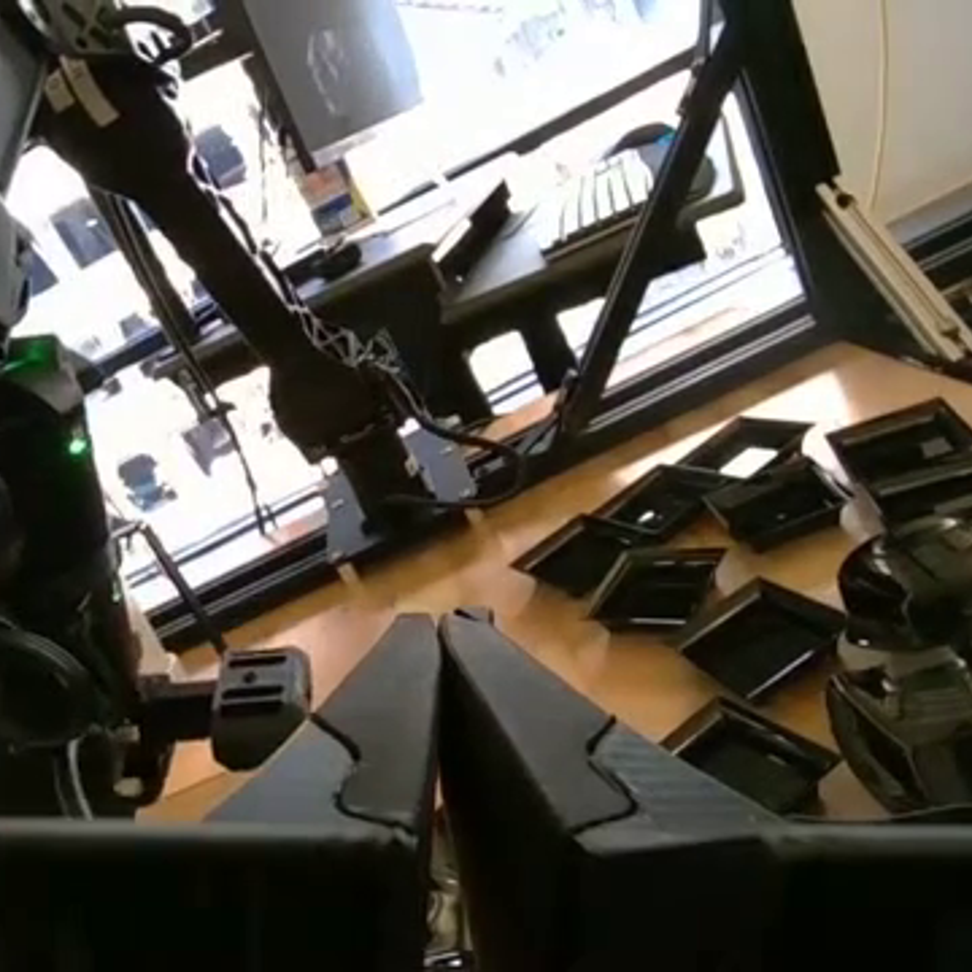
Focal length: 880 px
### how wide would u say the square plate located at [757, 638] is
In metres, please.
I'd put it at 0.059 m.

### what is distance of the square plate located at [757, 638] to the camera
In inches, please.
15.4 in or so.

